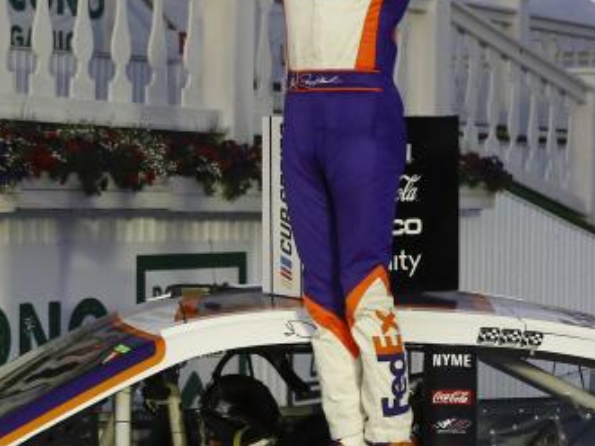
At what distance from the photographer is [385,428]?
5054mm

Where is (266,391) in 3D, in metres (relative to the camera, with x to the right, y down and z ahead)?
(-0.09, 0.51, 5.46)

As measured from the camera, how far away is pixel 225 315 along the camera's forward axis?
16.7ft

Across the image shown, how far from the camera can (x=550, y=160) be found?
14.2 metres

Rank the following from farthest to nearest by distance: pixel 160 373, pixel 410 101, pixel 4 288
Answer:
pixel 410 101
pixel 4 288
pixel 160 373

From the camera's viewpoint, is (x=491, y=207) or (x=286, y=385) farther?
(x=491, y=207)

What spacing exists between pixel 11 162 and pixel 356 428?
3.83 meters

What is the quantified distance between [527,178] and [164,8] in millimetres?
4635

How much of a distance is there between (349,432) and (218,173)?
480cm

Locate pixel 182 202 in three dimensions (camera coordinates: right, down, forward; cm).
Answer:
(-62, -11, 969)

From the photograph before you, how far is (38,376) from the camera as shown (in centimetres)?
511

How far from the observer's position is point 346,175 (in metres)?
5.41

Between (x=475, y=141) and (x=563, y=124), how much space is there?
7.34 feet

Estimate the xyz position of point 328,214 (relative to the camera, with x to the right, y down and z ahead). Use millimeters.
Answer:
(94, -25, 5492)

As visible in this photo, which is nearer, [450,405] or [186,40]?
[450,405]

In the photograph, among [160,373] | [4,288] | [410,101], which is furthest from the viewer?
[410,101]

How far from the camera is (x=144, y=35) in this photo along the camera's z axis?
32.6ft

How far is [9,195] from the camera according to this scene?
28.1 feet

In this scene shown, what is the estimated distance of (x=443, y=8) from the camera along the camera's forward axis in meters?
12.3

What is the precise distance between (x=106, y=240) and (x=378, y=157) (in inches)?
163

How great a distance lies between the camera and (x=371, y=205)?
5.39 metres

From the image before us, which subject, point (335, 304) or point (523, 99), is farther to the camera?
point (523, 99)

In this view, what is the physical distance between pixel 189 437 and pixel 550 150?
948cm
